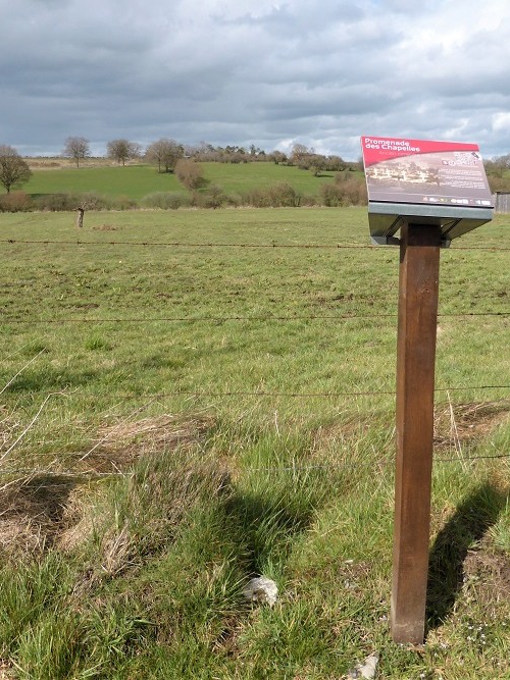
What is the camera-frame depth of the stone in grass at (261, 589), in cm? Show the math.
Edge pixels: (243, 589), (277, 598)
Real size across the line of sight ≈ 16.2 cm
Size in the image = √((277 - 243)² + (598 - 589)²) = 35 px
Focal length ≈ 700 px
Depth = focal length × real size / size in the image = 700 × 16.2 / 35 = 324.0 cm
